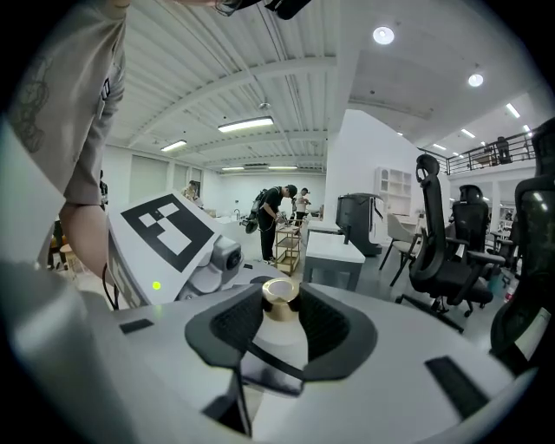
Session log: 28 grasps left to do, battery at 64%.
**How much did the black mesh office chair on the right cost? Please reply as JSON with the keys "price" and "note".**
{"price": null, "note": "The photo can't tell what the chair cost."}

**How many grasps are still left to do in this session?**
28 grasps

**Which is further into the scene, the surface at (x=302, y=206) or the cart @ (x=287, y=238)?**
the surface at (x=302, y=206)

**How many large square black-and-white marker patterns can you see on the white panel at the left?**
Just one

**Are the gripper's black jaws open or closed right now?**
Open

